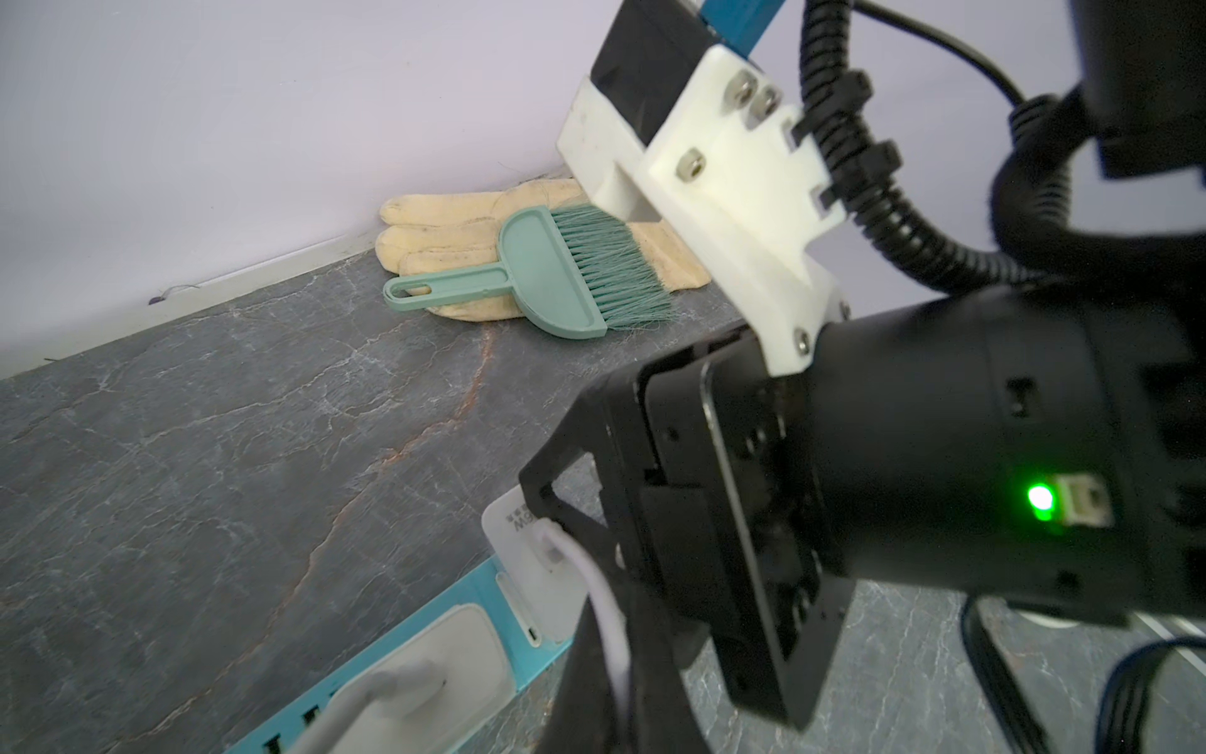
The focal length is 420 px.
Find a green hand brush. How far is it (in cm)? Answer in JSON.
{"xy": [575, 273], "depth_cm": 32.2}
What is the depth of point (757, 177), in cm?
7.9
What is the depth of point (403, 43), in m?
0.29
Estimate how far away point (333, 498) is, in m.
0.22
